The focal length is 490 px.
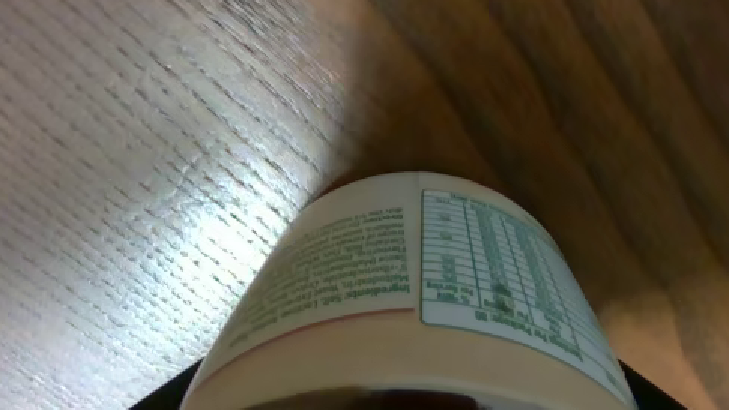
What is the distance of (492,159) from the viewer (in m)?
0.092

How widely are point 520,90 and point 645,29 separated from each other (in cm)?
2.2

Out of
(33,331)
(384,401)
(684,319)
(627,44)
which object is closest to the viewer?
(384,401)

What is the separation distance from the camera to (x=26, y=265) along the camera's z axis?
0.389ft

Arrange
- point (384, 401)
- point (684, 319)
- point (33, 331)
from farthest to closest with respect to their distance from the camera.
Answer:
point (33, 331)
point (684, 319)
point (384, 401)

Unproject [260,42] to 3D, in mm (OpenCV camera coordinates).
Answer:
(-18, -29, 88)

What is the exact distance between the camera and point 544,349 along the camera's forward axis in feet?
0.197

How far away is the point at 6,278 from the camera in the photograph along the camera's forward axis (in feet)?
0.398

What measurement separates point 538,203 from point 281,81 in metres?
0.055

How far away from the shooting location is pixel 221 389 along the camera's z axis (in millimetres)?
61

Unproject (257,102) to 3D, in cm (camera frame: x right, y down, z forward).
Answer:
(-2.0, -1.9, 9.4)

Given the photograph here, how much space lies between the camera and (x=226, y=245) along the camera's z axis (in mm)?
109

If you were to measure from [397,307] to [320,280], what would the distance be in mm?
14

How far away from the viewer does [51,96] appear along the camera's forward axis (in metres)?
0.098

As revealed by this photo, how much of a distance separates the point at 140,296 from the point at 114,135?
40 millimetres

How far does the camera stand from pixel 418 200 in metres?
0.084

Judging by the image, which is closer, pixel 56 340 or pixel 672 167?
pixel 672 167

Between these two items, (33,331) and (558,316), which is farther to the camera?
(33,331)

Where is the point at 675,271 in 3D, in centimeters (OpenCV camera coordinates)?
(6.5, 1.4, 9.7)

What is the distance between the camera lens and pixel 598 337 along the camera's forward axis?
72mm

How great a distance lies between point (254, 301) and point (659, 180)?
0.077m
